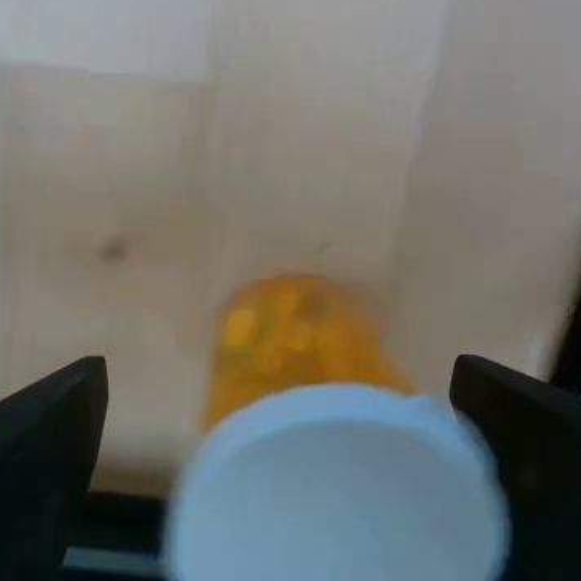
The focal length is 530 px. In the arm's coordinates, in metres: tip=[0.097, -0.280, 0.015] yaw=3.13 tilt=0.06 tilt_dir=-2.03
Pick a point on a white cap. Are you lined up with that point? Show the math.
White cap: pixel (335, 481)
Where the gripper would land: (274, 382)
Gap right in the image ≈ 0.003 m
Gap up in the image ≈ 0.006 m (measured in the arm's xy plane; from this camera angle, the point appears below the landing spot)
Image right, in the arm's axes = (cos(yaw), sin(yaw)) = (cos(3.13), sin(3.13)) = (-1.000, 0.012)
Image up, in the arm's axes = (-sin(yaw), cos(yaw)) = (-0.012, -1.000)
Move = gap right × image right + gap up × image up = 0.003 × (-1.000, 0.012) + 0.006 × (-0.012, -1.000) = (-0.003, -0.006) m
Goal = tip + move = (0.097, -0.280) + (-0.003, -0.006) = (0.094, -0.286) m
Distance to move = √((-0.003)² + (-0.006)²) = 0.007 m
Lined up (within 0.02 m)? 0.007 < 0.02, so yes
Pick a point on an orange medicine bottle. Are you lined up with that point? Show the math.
Orange medicine bottle: pixel (296, 333)
Where the gripper would land: (274, 382)
Gap right in the image ≈ 0.006 m
Gap up in the image ≈ 0.006 m
Image right, in the arm's axes = (cos(yaw), sin(yaw)) = (cos(3.13), sin(3.13)) = (-1.000, 0.012)
Image up, in the arm's axes = (-sin(yaw), cos(yaw)) = (-0.012, -1.000)
Move = gap right × image right + gap up × image up = 0.006 × (-1.000, 0.012) + 0.006 × (-0.012, -1.000) = (-0.006, -0.006) m
Goal = tip + move = (0.097, -0.280) + (-0.006, -0.006) = (0.091, -0.286) m
Distance to move = √((-0.006)² + (-0.006)²) = 0.008 m
Lined up (within 0.02 m)? 0.008 < 0.02, so yes
